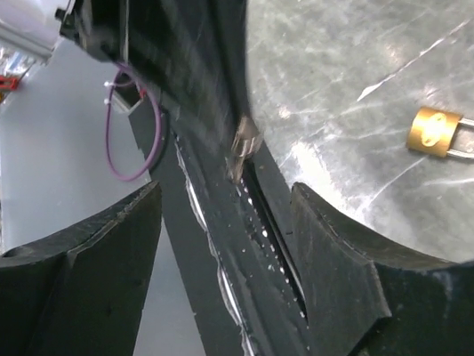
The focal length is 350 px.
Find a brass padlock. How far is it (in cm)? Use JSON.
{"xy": [432, 132], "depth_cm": 27.7}
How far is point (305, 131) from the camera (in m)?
0.356
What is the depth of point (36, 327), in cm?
6.1
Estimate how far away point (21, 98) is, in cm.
76.1
